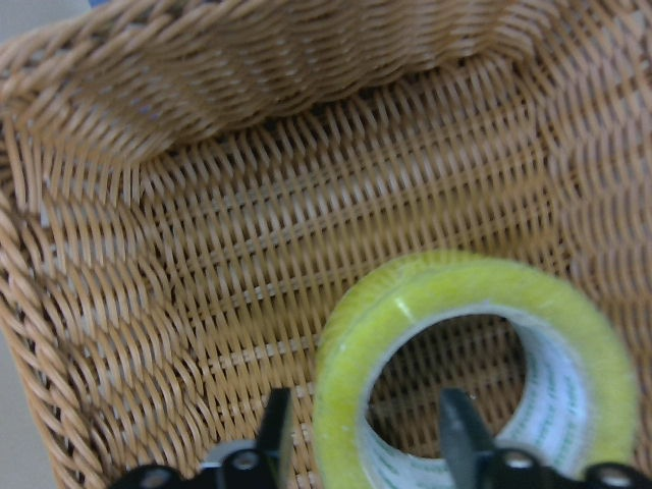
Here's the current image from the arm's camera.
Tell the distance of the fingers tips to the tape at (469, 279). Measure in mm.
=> 58 mm
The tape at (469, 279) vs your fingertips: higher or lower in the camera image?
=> higher
